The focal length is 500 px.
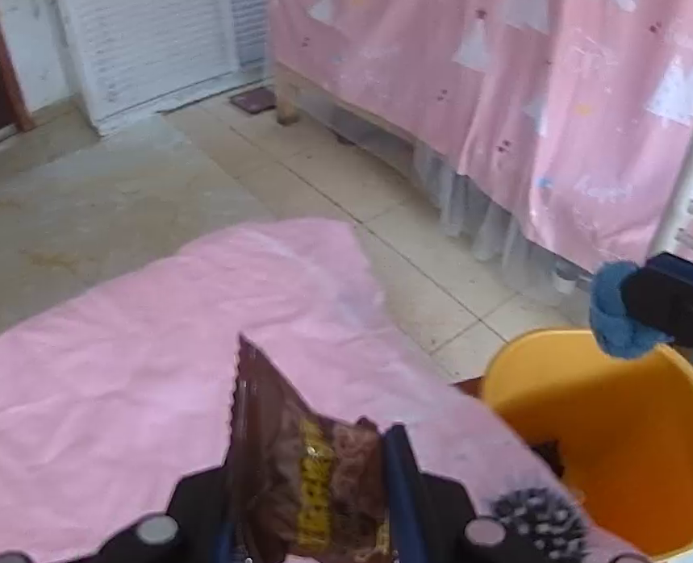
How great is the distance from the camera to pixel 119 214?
64.07 inches

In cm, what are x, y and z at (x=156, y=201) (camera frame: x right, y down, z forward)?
(-66.7, -29.4, 166.6)

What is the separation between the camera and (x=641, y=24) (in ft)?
2.803

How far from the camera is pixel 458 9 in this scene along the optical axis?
3.816 ft

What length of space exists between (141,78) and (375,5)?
1262 millimetres

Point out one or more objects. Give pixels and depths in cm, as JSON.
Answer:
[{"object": "brown snack wrapper", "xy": [303, 465], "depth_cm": 9.8}, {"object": "pink table", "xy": [30, 425], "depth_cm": 21.4}, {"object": "orange bin", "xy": [609, 425], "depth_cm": 45.9}, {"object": "ball", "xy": [622, 312], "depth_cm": 14.9}]

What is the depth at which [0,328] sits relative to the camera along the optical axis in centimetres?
125.2

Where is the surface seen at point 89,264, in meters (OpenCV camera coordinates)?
(-0.817, -0.068, 1.446)

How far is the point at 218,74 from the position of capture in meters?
2.291

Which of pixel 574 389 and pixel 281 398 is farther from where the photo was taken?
pixel 574 389

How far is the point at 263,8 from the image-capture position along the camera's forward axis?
222.6 cm

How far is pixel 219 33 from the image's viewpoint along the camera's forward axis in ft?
7.095

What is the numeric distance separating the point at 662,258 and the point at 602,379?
324 mm

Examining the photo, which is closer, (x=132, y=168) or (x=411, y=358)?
(x=411, y=358)

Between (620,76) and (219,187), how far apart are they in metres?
1.327

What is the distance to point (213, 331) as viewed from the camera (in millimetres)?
252

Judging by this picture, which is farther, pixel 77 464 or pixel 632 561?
pixel 77 464

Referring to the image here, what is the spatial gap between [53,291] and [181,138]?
3.056 ft
